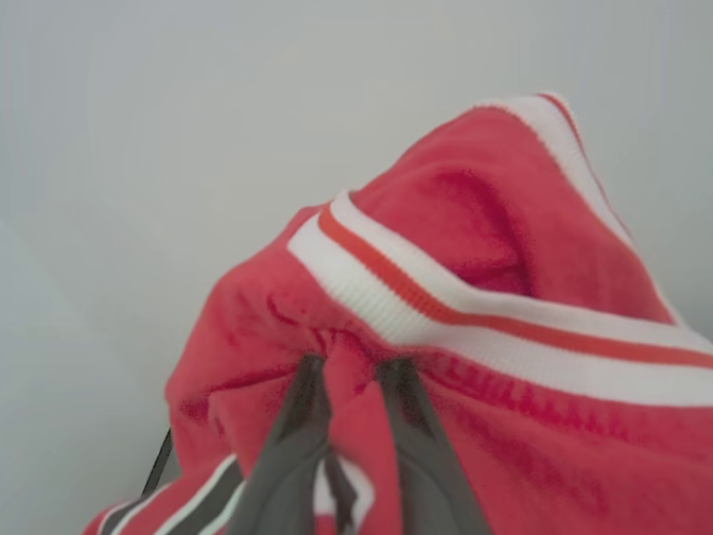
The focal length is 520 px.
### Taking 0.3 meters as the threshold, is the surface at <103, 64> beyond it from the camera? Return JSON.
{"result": true}

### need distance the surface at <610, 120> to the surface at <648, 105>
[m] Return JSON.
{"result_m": 0.028}

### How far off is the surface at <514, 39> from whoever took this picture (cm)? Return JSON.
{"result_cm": 37.0}

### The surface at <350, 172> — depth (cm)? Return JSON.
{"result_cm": 47.3}

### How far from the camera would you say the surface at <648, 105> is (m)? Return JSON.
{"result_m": 0.385}

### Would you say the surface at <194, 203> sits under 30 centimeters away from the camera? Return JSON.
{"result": false}

